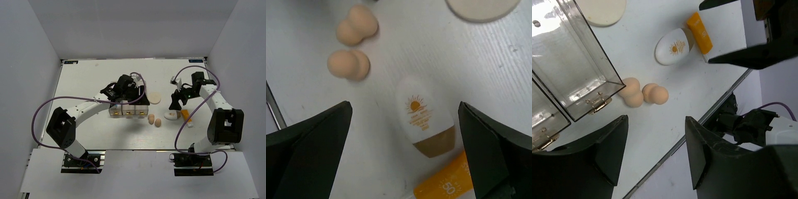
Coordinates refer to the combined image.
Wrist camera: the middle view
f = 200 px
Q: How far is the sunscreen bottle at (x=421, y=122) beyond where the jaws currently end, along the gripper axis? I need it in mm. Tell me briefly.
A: Something like 29mm.
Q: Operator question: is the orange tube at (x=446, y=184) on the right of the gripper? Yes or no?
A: yes
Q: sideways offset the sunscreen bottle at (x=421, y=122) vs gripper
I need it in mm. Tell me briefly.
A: Close to 15mm right.
